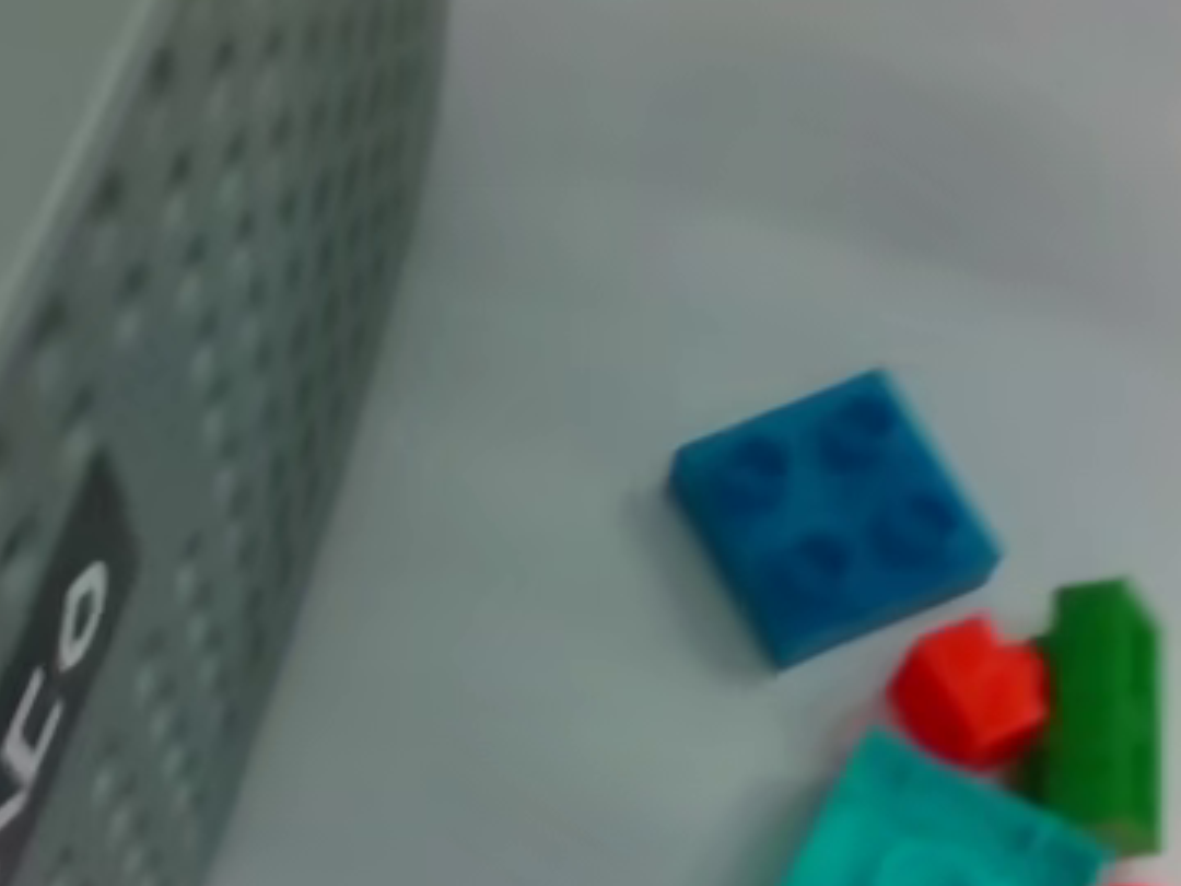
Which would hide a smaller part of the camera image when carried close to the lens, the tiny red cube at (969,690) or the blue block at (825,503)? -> The tiny red cube
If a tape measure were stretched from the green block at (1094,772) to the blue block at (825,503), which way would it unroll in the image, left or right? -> Left
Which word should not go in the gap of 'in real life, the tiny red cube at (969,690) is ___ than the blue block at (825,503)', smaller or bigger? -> Bigger
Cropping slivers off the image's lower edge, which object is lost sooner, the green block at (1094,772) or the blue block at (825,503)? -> The green block
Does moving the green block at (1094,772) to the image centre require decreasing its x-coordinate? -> Yes
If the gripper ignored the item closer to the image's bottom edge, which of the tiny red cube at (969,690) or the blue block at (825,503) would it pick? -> The blue block
